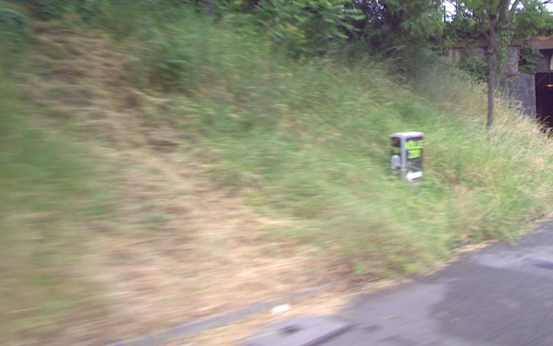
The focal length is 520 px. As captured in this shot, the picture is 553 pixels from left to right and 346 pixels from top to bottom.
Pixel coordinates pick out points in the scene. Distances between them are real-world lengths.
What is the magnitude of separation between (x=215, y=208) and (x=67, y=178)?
54.1 inches

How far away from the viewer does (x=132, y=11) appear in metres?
8.79

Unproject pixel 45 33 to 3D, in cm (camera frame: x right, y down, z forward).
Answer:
(-341, -202, 811)

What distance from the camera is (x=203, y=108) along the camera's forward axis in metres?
7.51

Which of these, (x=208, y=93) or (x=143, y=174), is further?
(x=208, y=93)

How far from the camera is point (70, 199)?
171 inches

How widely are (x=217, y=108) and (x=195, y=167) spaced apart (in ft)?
5.44

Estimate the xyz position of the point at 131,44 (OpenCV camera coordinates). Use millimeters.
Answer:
(-2263, -1973, 8422)

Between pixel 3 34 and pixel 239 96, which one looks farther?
pixel 239 96

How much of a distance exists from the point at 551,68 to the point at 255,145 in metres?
19.0

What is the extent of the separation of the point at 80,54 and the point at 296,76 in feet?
13.4

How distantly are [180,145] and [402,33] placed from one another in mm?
12489

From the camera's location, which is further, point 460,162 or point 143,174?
point 460,162

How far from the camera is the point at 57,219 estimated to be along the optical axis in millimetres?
4343

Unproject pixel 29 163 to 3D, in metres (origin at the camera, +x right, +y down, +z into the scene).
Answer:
(-1.96, -0.09, 4.44)

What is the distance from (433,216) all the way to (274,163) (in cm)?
214

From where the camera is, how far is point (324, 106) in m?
9.60

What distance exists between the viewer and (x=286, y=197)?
5.72 meters

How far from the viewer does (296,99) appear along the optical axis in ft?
30.0

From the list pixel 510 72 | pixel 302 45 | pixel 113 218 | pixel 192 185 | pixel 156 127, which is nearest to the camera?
pixel 113 218

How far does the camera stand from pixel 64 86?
23.4 feet

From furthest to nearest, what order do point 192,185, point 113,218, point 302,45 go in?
point 302,45 > point 192,185 > point 113,218

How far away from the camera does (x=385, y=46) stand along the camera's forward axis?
46.2ft
